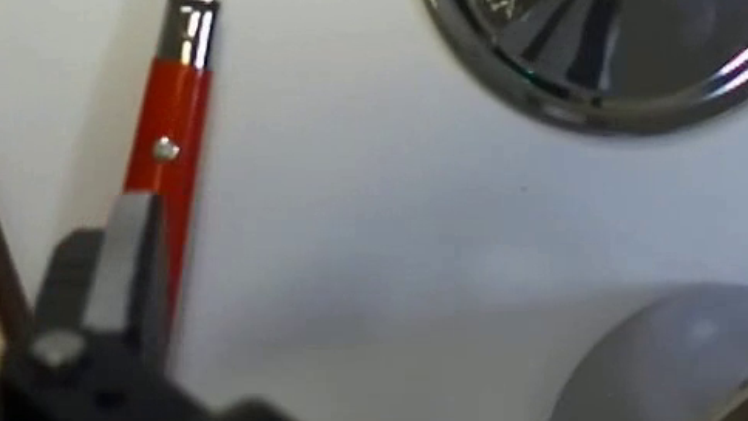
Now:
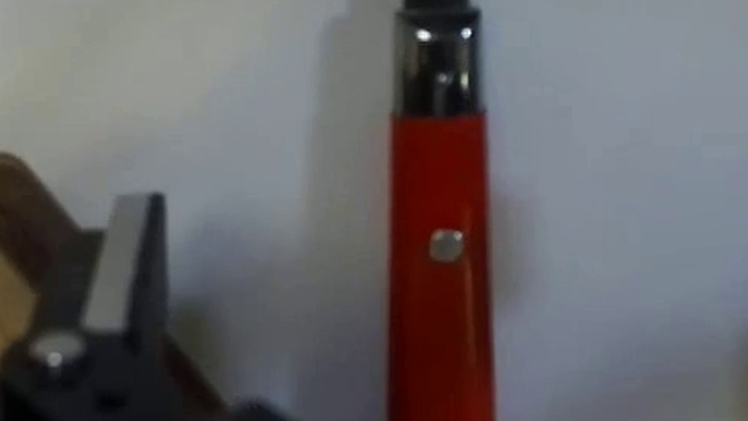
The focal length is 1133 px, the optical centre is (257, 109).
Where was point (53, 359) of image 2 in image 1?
on the gripper
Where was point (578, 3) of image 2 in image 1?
[293, 25]
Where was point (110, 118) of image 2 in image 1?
out of view
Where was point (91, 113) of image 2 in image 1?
out of view
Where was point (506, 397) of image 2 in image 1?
[190, 300]
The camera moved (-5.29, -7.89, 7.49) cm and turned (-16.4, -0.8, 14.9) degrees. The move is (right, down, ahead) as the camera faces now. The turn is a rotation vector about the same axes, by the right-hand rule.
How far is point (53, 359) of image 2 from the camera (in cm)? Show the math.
In image 1: it moves with the camera, so can't triangulate
Depth by eye ≈ 11.3 cm
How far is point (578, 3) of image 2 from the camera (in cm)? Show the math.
In image 1: (293, 25)
Lens distortion: small
Corrected for the turn = (293, 25) rotated by (16.4, 0.8, -14.9) degrees = (243, -323)
Shift in x = 243 - 578 = -335 px
Pixels from centre = 243 - 257 = -14 px
Depth = (focal length * move right - pixels from centre * move ahead) / shift = (1133 * (-5.29) - (-14) * 7.49) / (-335) = (-5993.57 - (-104.86)) / (-335) = -5888.71 / (-335) = 17.6 cm
